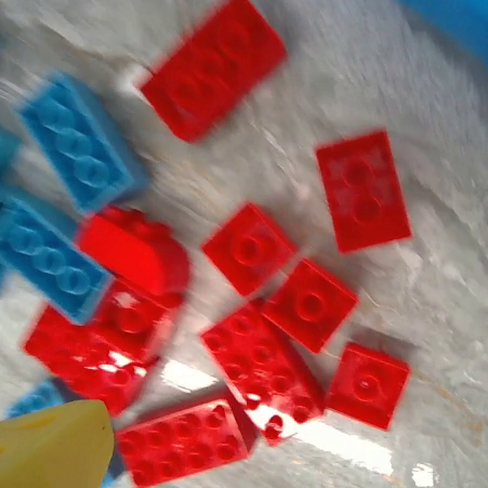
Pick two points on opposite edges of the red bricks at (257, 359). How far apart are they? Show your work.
True size ~ 6.0 cm
Endpoints: (228, 316), (301, 424)
Apparent size = sqrt((301 - 228)**2 + (424 - 316)**2) = 130 px
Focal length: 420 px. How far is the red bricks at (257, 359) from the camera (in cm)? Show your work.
Distance from the camera = focal length * true size / apparent size = 420 * 6.0 / 130 = 19.4 cm
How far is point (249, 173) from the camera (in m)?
0.210
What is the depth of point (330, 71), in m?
0.201
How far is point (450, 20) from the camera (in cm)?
16.0
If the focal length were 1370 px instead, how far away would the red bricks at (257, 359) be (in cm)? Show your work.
Distance from the camera = focal length * true size / apparent size = 1370 * 6.0 / 130 = 63.2 cm
